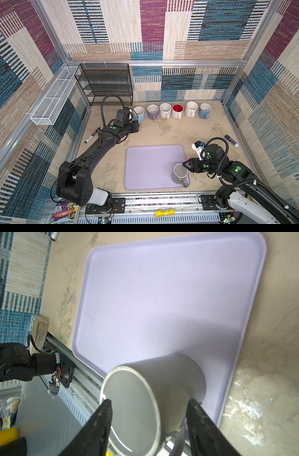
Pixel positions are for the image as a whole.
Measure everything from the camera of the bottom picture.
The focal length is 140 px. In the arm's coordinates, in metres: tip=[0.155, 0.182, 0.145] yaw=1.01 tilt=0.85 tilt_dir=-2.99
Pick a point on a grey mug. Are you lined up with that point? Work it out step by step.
Grey mug: pixel (168, 378)
Where the gripper would land if lowered straight down: (167, 397)
Offset right in the image ≈ -0.007 m
Offset up in the image ≈ 0.011 m
Image right, in the arm's axes = (cos(yaw), sin(yaw)) = (cos(1.01), sin(1.01)) = (0.532, 0.847)
Image up, in the arm's axes = (-sin(yaw), cos(yaw)) = (-0.847, 0.532)
Move = offset right × image right + offset up × image up = -0.007 × (0.532, 0.847) + 0.011 × (-0.847, 0.532) = (-0.013, 0.000) m
Goal = tip + move = (0.155, 0.182) + (-0.013, 0.000) = (0.142, 0.182) m
Length of the move = √((-0.013)² + 0.000²) = 0.013 m
Lined up (within 0.02 m)? 0.013 < 0.02, so yes
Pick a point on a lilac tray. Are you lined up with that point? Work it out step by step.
Lilac tray: pixel (168, 290)
Where the gripper would land if lowered straight down: (167, 397)
Offset right in the image ≈ -0.049 m
Offset up in the image ≈ 0.126 m
Image right, in the arm's axes = (cos(yaw), sin(yaw)) = (cos(1.01), sin(1.01)) = (0.532, 0.847)
Image up, in the arm's axes = (-sin(yaw), cos(yaw)) = (-0.847, 0.532)
Move = offset right × image right + offset up × image up = -0.049 × (0.532, 0.847) + 0.126 × (-0.847, 0.532) = (-0.133, 0.026) m
Goal = tip + move = (0.155, 0.182) + (-0.133, 0.026) = (0.022, 0.208) m
Length of the move = √((-0.133)² + 0.026²) = 0.136 m
Lined up (within 0.02 m)? 0.136 ≥ 0.02, so no
